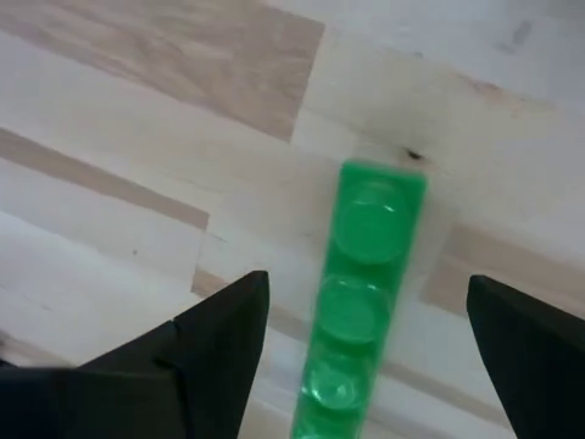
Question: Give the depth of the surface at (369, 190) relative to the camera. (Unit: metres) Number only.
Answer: 0.128

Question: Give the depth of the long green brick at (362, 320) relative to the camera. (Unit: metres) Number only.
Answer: 0.137

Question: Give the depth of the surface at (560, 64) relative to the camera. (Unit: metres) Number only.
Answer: 0.125

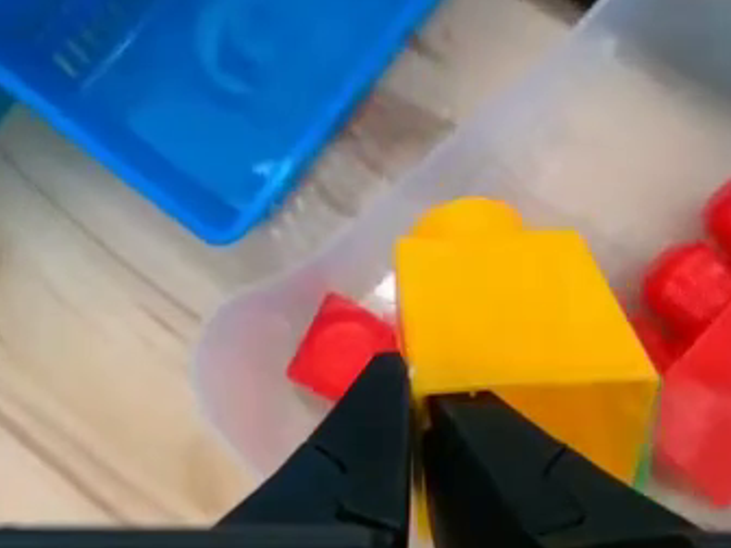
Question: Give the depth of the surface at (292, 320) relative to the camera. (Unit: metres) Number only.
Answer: 0.242

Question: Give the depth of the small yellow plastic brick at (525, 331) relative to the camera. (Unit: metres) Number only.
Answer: 0.100

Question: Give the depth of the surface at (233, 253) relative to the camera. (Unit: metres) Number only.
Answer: 0.251

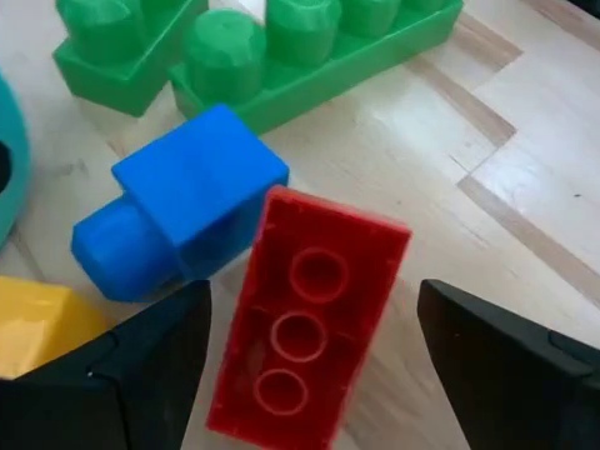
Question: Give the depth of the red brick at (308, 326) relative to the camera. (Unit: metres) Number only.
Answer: 0.096

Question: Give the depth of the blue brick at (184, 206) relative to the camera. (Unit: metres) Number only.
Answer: 0.103

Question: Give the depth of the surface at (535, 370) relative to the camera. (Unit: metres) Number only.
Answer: 0.066

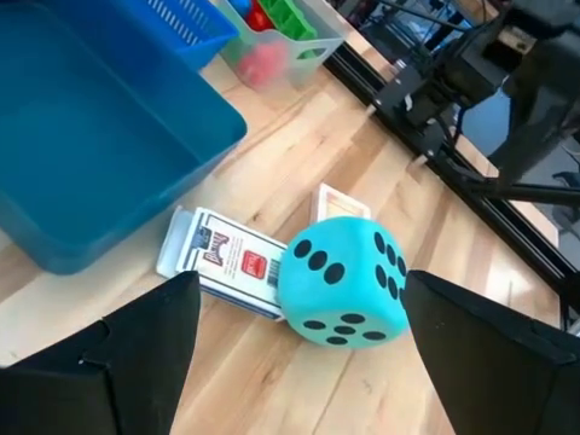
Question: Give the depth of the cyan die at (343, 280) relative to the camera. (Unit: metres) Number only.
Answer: 0.272

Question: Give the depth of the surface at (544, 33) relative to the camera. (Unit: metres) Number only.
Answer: 0.227

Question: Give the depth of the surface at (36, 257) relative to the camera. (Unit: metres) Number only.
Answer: 0.240

